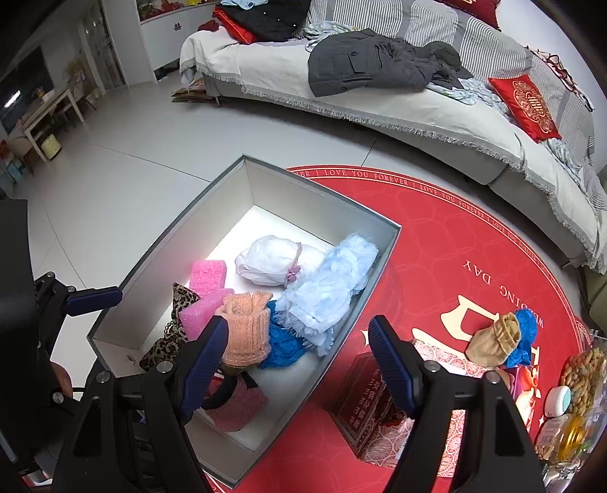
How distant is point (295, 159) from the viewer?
40.02 inches

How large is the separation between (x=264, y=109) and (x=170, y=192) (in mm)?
804

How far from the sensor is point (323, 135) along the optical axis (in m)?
1.108

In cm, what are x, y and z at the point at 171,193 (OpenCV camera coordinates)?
(-58.2, -30.5, 93.8)

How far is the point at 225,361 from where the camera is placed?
0.604 ft

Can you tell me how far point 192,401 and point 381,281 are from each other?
0.270 m

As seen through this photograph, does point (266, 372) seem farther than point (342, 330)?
Yes

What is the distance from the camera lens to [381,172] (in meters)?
0.382

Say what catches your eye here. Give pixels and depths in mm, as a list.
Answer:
- round red rug (474,247): 314 mm

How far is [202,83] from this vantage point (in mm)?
1118

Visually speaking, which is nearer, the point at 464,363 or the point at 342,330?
the point at 464,363

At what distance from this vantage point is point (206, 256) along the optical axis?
0.302 meters

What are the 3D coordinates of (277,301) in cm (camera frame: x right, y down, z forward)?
(-1.7, 3.7, 20.2)

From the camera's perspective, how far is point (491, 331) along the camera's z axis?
21.5 cm

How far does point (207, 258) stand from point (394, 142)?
3.950 ft

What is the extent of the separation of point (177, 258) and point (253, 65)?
1.132 m

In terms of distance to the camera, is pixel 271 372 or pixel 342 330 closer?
pixel 342 330

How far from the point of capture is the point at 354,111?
2.820ft
